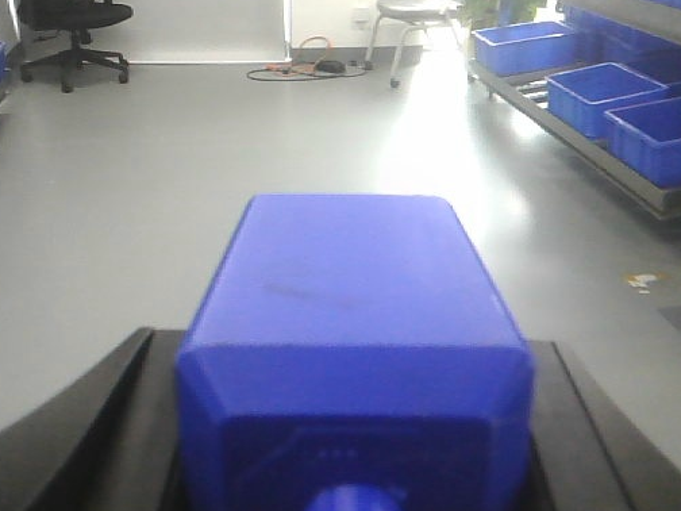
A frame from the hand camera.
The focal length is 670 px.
Operator: Between the point at <54, 226> and the point at <346, 326>, which is nearer the lens?
Robot: the point at <346, 326>
Operator: what's the real distance the point at <346, 326> to the point at <369, 216>
Robot: ~3.6 cm
Operator: How far from the camera would you say the point at <369, 216> is?
Robot: ~11.9 cm
Operator: Tell me if the point at <116, 479> is farther away than the point at <43, 164>. Return a boolean.
Robot: false
Operator: Kindly provide the distance between the point at <43, 164> and the point at <116, 479>.
Robot: ~303.9 cm
Operator: Please tell me the depth of the point at <185, 391> as seen from the camera.
Robot: ~8.2 cm
Operator: Tell me the distance between the point at <496, 373> and the point at <185, 391>.
Robot: ~3.7 cm
Operator: Tell me the distance from the viewpoint to the point at <496, 373>.
Robot: ~8.0 cm
